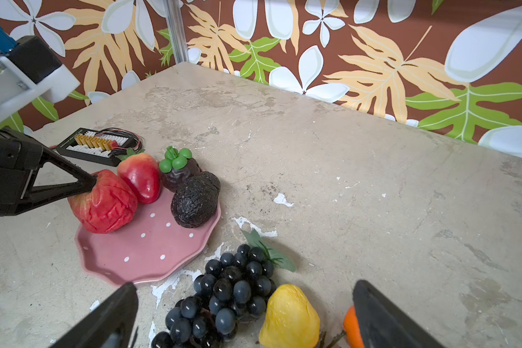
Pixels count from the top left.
Input: If this photo were flipped left to right, which half would the green-topped mangosteen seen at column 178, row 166 appear in, left or right?
Output: Right.
Input: Is this statement false or true: the green-topped mangosteen is not to the right of the yellow lemon?
Output: True.
Input: As the camera sees it, are both 'the gripper isn't left of the yellow lemon' and 'the yellow lemon isn't right of the gripper' true?
Output: No.
Input: Counting pixel rows from the top of the image, which of the avocado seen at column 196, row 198 or the yellow lemon has the lower row index?
Output: The avocado.
